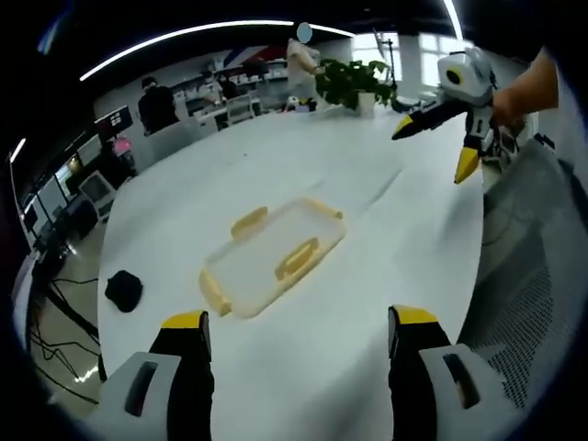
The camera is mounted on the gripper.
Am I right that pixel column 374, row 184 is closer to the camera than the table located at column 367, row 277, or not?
No.
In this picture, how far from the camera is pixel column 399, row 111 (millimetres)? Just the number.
789
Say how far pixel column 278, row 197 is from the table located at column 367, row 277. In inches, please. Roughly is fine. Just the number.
8
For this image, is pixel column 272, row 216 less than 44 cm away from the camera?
Yes.
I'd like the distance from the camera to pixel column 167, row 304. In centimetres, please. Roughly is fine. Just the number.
20
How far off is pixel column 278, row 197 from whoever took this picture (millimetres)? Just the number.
335
